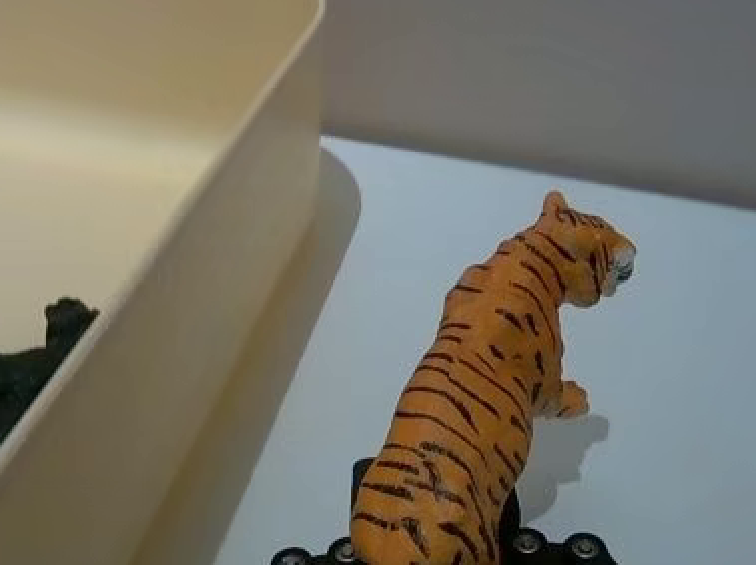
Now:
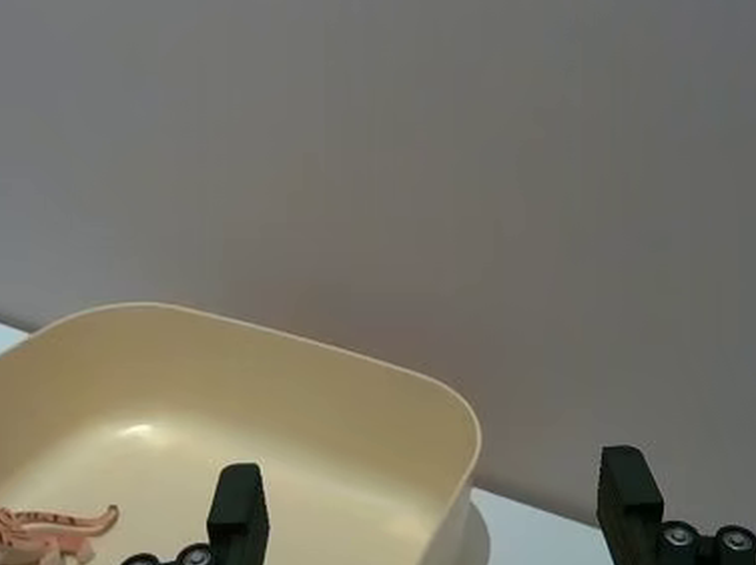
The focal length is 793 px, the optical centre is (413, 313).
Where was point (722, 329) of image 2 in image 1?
out of view
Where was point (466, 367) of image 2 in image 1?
out of view
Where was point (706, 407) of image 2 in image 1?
out of view
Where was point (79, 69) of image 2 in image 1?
out of view
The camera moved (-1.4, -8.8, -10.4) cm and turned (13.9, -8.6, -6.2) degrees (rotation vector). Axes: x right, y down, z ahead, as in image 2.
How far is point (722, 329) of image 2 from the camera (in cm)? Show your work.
Match in image 1: out of view, so can't triangulate
Depth by eye ≈ 33.3 cm
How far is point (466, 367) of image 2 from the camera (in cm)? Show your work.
Match in image 1: out of view, so can't triangulate
Depth by eye ≈ 40.5 cm
